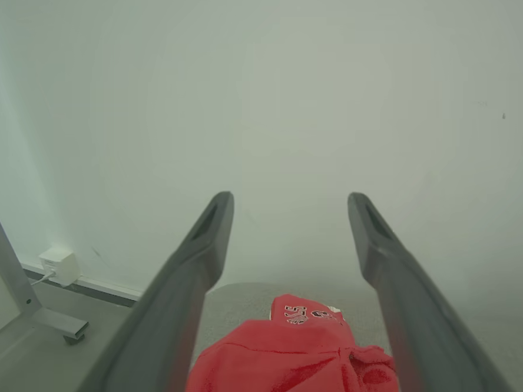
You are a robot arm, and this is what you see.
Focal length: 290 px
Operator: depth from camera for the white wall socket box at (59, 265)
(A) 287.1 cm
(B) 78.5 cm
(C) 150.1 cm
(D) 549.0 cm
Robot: B
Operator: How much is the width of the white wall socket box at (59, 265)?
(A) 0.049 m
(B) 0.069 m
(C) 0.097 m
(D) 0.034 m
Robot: C
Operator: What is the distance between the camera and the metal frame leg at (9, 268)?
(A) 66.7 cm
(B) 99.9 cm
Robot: A
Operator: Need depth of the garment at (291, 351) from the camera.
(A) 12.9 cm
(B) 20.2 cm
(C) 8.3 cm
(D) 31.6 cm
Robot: B
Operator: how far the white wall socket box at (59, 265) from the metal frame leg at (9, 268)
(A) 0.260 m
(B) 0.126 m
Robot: B
